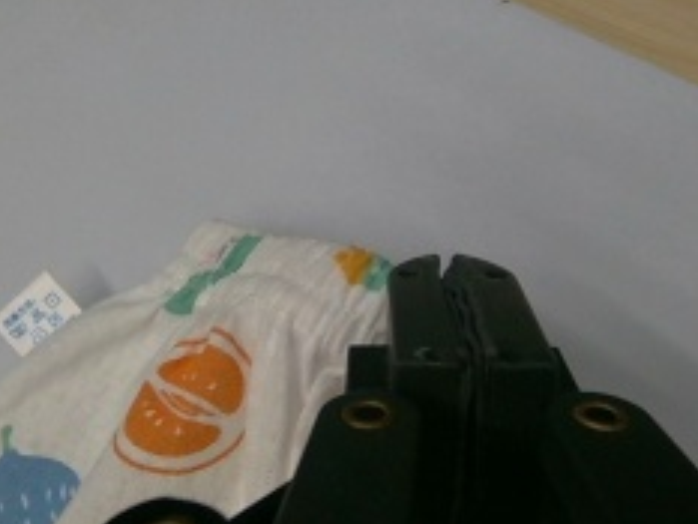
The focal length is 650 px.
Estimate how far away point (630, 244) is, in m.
0.167
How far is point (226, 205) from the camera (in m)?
0.201
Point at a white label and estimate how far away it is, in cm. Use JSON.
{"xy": [34, 312], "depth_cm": 18.8}
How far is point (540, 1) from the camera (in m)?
0.249
